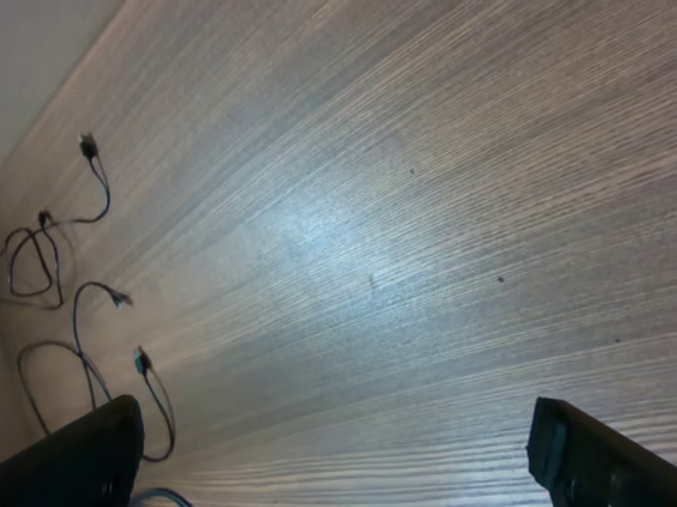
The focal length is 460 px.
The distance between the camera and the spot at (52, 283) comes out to 64.8 centimeters.
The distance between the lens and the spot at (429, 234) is 32.5 centimeters.
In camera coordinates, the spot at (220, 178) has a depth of 43.5 centimeters.
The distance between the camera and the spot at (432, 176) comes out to 31.9 centimeters.
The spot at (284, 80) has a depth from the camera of 37.9 centimeters.
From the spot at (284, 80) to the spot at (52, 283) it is 48.5 centimeters.
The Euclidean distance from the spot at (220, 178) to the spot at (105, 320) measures 28.2 centimeters.
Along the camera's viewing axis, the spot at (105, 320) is 58.0 centimeters out.
